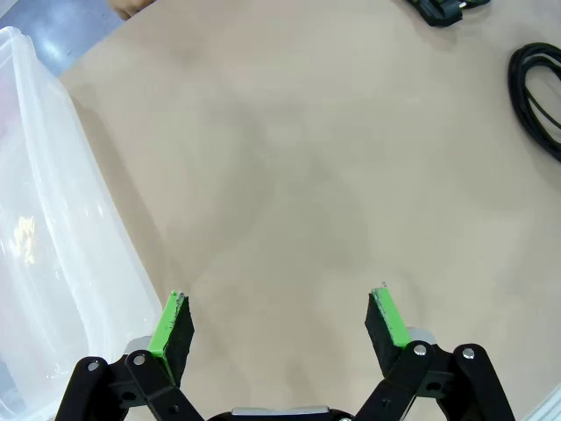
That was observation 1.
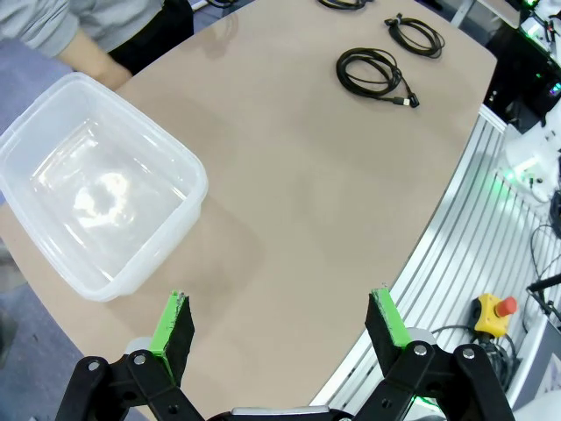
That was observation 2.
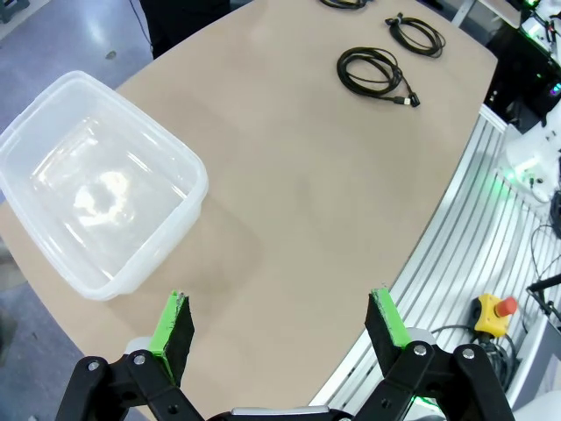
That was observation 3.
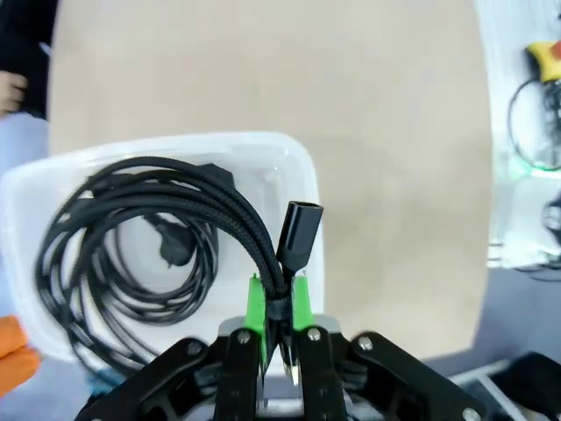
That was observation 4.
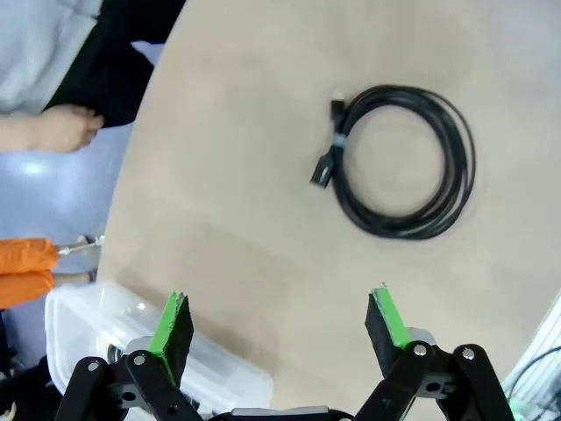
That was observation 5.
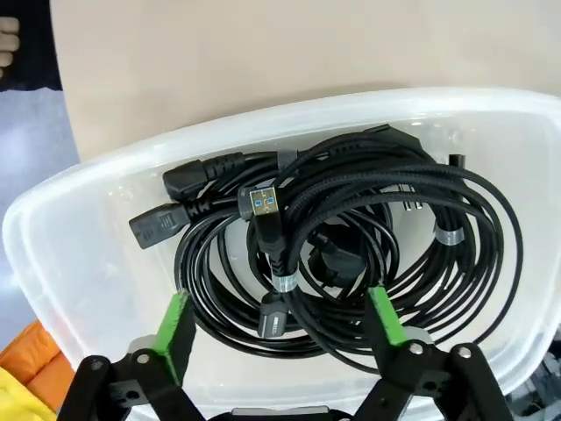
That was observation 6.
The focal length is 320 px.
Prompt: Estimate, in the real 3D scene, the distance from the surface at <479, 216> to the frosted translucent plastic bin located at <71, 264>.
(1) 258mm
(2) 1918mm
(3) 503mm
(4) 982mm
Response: (1) 258mm

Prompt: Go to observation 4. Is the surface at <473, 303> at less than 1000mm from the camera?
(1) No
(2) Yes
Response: (2) Yes

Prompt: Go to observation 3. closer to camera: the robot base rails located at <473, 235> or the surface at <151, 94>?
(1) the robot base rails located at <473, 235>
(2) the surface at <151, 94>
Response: (2) the surface at <151, 94>

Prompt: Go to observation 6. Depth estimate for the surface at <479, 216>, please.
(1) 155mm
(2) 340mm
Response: (1) 155mm

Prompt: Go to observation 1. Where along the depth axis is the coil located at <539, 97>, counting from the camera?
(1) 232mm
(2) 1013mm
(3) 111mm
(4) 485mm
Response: (1) 232mm

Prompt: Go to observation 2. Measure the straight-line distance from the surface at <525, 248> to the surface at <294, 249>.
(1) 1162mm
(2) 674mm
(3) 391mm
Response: (2) 674mm

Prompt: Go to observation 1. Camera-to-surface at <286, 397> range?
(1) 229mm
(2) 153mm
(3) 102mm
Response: (1) 229mm

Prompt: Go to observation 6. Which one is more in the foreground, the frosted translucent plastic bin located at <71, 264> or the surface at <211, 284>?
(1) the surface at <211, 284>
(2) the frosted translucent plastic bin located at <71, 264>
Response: (2) the frosted translucent plastic bin located at <71, 264>

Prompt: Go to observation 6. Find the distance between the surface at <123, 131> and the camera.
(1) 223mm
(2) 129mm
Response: (1) 223mm

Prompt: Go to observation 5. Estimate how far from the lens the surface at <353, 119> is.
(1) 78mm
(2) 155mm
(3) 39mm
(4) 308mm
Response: (4) 308mm

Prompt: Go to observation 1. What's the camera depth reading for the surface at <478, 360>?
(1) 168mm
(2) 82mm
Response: (2) 82mm

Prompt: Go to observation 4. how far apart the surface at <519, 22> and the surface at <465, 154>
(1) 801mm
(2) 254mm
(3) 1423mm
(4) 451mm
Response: (4) 451mm

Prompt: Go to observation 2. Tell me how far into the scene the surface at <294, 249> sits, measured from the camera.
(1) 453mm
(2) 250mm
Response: (1) 453mm

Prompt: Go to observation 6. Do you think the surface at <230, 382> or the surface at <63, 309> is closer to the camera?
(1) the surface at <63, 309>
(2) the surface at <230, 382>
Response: (1) the surface at <63, 309>

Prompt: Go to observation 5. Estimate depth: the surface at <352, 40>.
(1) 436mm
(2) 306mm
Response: (2) 306mm

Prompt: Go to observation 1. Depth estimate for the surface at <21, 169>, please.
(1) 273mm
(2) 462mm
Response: (1) 273mm

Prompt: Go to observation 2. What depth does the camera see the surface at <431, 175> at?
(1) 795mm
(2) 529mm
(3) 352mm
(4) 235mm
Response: (2) 529mm

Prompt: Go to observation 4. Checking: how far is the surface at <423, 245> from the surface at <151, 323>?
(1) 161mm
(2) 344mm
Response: (2) 344mm

